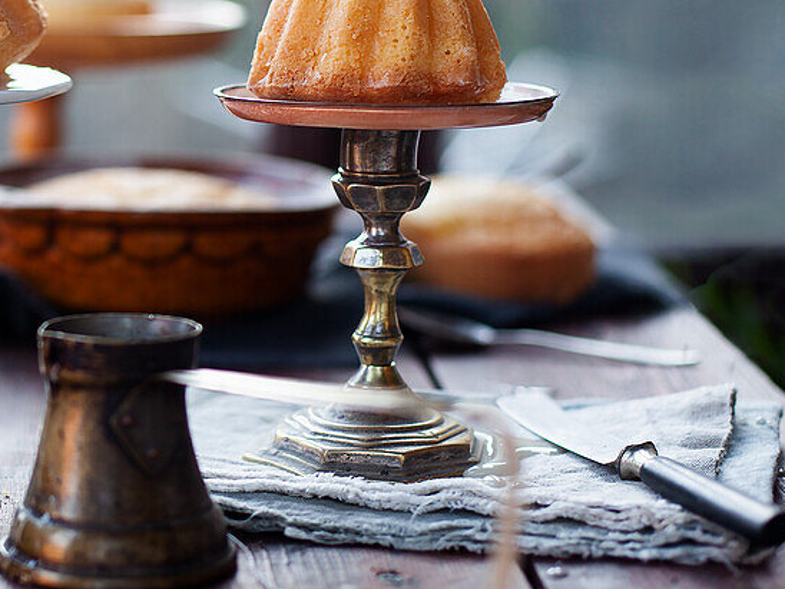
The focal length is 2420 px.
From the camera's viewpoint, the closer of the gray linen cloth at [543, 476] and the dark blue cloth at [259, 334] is the gray linen cloth.
